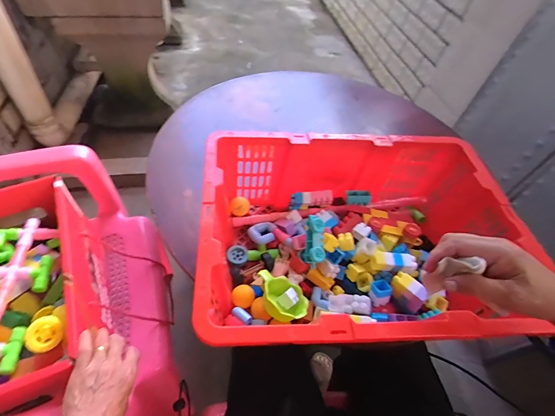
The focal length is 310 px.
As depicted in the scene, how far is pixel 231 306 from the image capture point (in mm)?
487

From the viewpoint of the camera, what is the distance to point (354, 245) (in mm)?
545

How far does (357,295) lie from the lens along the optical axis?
500 millimetres

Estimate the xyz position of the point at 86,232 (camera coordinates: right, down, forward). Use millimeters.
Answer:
(-374, 48, 578)

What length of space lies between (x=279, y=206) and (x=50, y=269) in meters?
0.422

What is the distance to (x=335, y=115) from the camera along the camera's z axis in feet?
2.928

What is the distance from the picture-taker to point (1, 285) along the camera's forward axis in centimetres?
44.0

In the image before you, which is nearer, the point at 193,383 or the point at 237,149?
the point at 237,149

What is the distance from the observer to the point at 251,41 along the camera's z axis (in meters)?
2.029

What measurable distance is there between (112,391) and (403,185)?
59.6 centimetres

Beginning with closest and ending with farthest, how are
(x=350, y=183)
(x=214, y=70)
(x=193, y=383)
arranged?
(x=350, y=183), (x=193, y=383), (x=214, y=70)

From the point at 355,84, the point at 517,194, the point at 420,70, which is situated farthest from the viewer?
the point at 420,70

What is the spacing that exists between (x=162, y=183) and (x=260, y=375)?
1.402 feet

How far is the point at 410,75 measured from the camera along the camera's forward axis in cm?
163.0

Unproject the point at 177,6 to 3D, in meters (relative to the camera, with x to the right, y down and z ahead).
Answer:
(-0.728, -1.461, 2.197)

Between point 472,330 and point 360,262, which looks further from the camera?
point 360,262

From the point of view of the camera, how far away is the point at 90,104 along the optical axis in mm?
1396

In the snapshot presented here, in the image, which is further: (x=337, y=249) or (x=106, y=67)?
(x=106, y=67)

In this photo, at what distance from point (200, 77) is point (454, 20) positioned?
128.4cm

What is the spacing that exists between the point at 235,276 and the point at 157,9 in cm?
106.0

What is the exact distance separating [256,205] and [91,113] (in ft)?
3.915

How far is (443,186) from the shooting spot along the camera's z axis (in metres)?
0.619

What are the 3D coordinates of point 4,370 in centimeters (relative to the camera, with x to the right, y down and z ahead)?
(-35.5, 21.2, 37.7)
